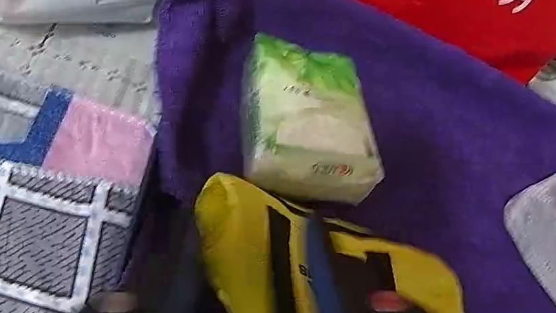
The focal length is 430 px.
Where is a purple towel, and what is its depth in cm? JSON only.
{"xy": [462, 134], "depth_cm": 24.3}
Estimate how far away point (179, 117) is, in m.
0.15
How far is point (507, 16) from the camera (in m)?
0.22
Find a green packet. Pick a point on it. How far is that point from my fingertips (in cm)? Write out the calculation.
Where the fingertips would meet: pixel (249, 225), depth ≈ 13.1 cm
Green packet: pixel (309, 140), depth ≈ 16.2 cm
Ahead = object depth - fingertip depth = 16.2 - 13.1 = 3.1 cm
Right of the fingertips ≈ 2.3 cm
Down from the fingertips ≈ -2.5 cm
Distance = √(ahead² + right² + down²) = √(3.1² + 2.3² + (-2.5)²) = 4.6 cm
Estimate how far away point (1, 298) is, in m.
0.13
